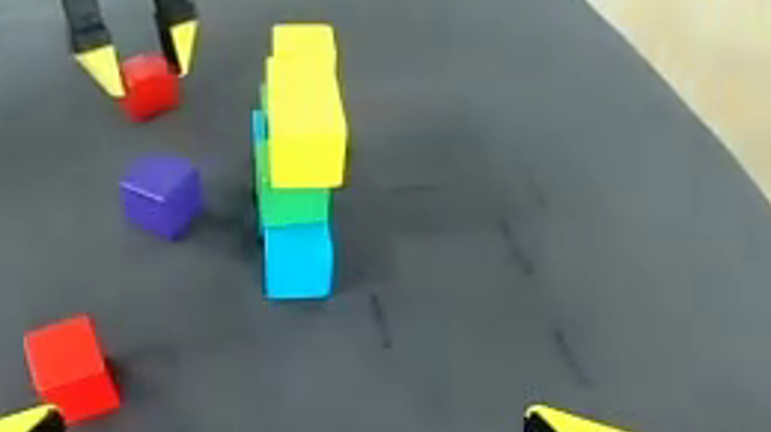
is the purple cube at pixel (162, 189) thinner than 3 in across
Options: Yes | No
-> Yes
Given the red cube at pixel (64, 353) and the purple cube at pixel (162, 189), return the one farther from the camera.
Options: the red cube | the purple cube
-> the purple cube
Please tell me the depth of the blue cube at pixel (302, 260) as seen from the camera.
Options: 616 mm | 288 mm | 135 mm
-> 288 mm
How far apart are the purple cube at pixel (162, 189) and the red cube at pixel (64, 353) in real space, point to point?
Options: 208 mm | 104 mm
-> 104 mm
